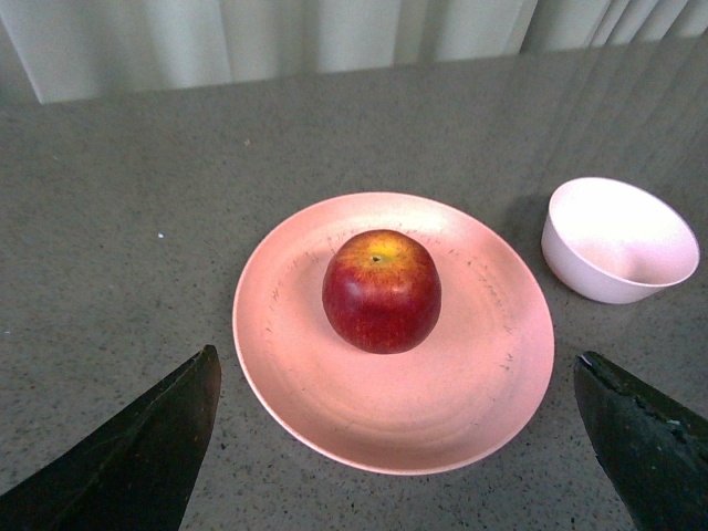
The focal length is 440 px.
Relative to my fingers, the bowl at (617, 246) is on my right.
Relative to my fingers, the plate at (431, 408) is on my right.
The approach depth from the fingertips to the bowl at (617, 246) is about 28cm.
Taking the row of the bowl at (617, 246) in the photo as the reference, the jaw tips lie below it.
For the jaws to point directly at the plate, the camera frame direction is down.
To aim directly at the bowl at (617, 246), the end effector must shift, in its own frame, down.
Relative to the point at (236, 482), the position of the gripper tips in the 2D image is higher.
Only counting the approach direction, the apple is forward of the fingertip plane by 15cm.
